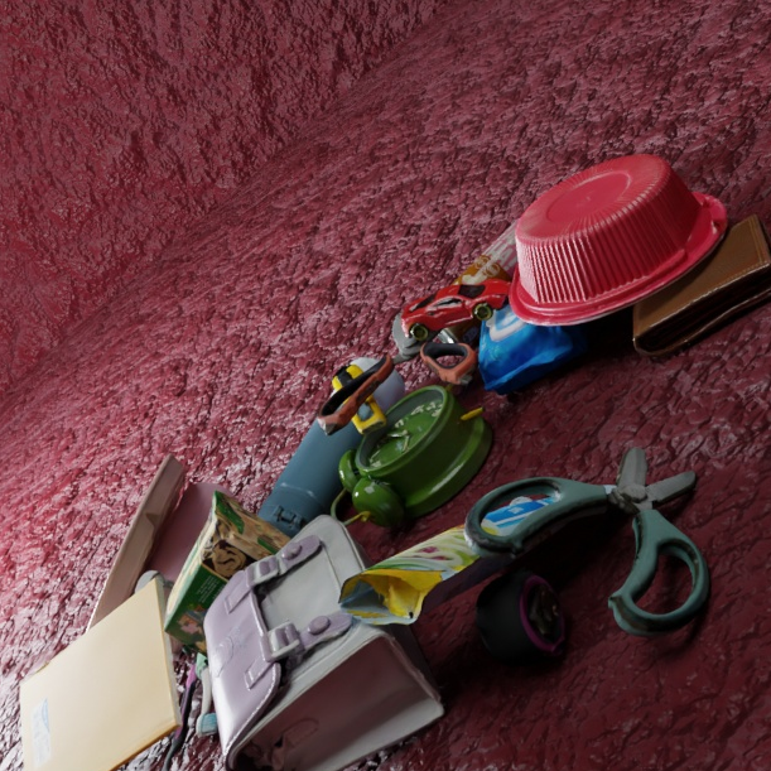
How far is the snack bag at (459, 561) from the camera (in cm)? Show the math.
Edge pixels: (352, 616), (604, 486)
True span across the line of sight: about 18.7 cm
Apparent span = sqrt((604 - 352)^2 + (616 - 486)^2) = 284 px
Focal length: about 1160 px
Distance = focal length * true span / apparent span = 1160 * 18.7 / 284 = 76.4 cm
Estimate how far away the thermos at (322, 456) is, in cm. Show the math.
Edge pixels: (379, 360), (273, 525)
True span across the line of sight: about 18.7 cm
Apparent span = sqrt((379 - 273)^2 + (525 - 360)^2) = 196 px
Distance = focal length * true span / apparent span = 1160 * 18.7 / 196 = 110.7 cm
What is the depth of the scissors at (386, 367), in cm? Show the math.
Edge pixels: (318, 411), (478, 352)
True span across the line of sight: about 15.3 cm
Apparent span = sqrt((478 - 318)^2 + (411 - 352)^2) = 171 px
Distance = focal length * true span / apparent span = 1160 * 15.3 / 171 = 103.8 cm
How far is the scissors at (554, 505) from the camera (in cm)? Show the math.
Edge pixels: (470, 540), (693, 542)
True span across the line of sight: about 13.6 cm
Apparent span = sqrt((693 - 470)^2 + (542 - 540)^2) = 223 px
Distance = focal length * true span / apparent span = 1160 * 13.6 / 223 = 70.7 cm
